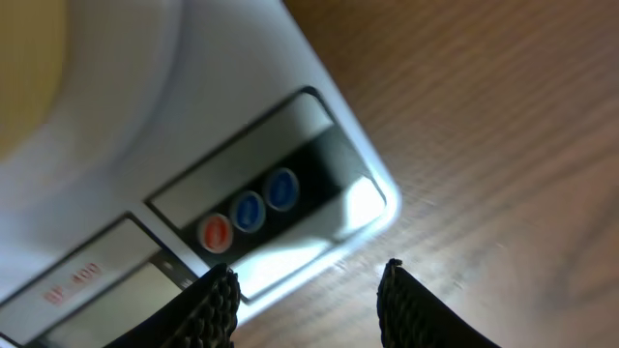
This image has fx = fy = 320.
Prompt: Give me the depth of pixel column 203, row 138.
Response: around 3.9 inches

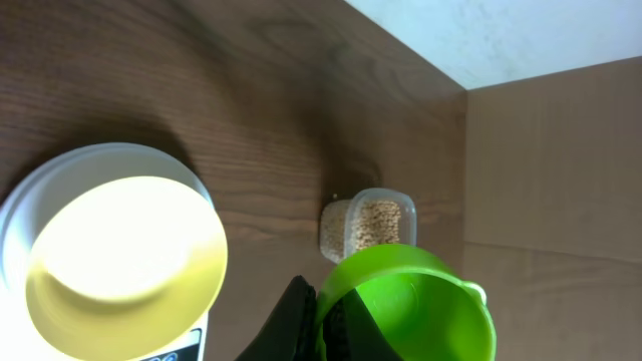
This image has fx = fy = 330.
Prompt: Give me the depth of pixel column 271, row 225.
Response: around 15.4 inches

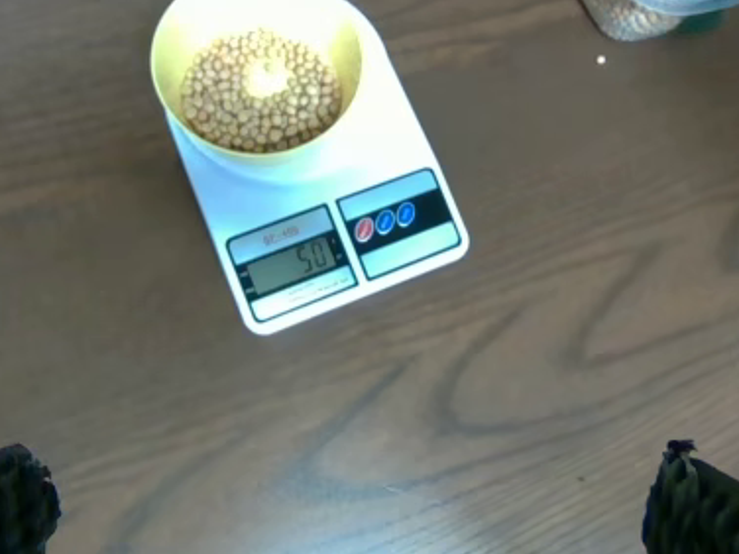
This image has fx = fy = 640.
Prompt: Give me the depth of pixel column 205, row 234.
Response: around 16.0 inches

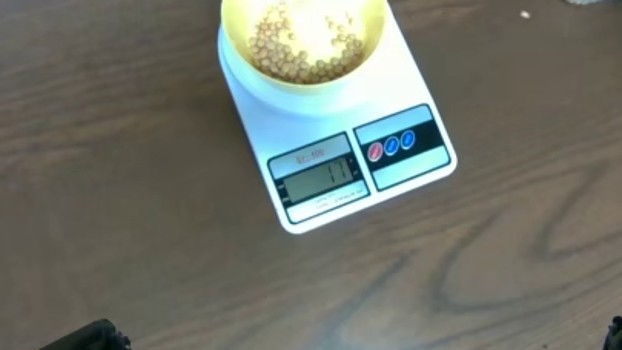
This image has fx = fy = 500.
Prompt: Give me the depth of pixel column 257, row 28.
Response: around 15.7 inches

